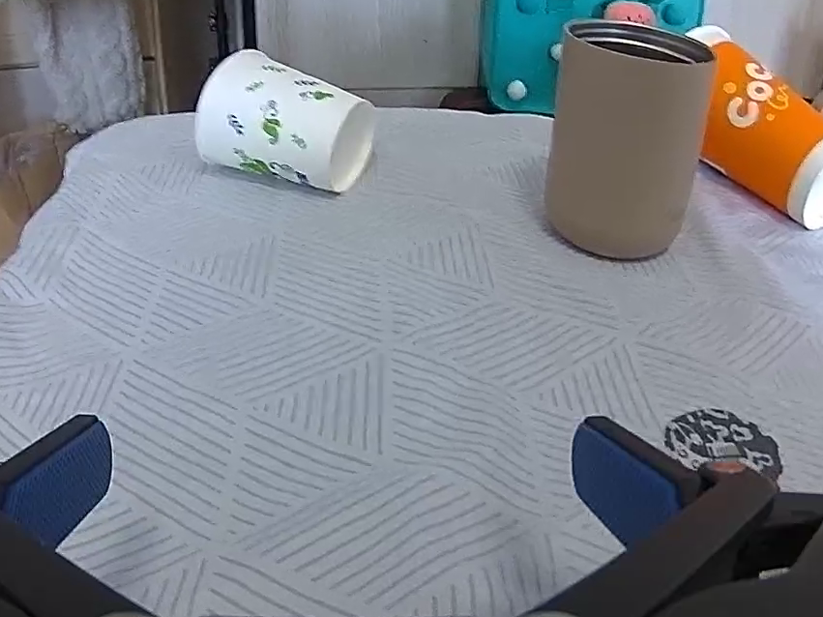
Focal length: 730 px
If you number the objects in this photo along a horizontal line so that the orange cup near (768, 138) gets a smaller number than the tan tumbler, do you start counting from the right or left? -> right
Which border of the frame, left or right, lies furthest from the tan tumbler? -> left
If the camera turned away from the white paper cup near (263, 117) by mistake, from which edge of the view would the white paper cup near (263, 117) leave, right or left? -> left
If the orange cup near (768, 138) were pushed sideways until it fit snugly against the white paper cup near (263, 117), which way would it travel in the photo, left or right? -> left
